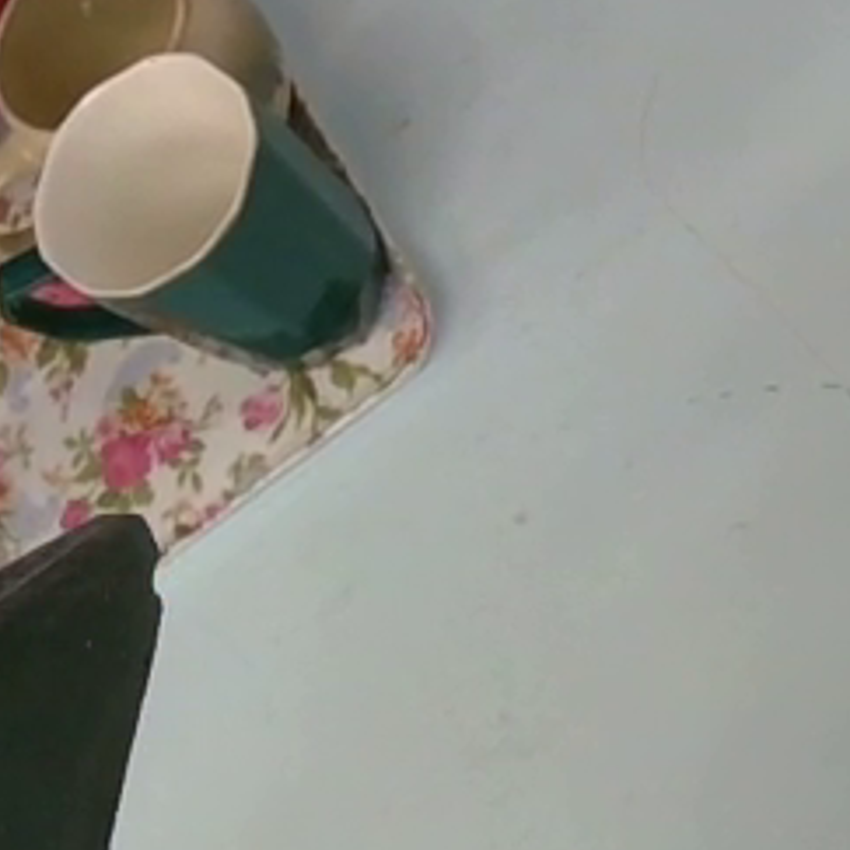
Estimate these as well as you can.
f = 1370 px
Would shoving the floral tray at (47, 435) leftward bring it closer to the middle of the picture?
no
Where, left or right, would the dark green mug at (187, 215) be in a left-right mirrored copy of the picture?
right
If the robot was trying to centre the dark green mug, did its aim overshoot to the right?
yes
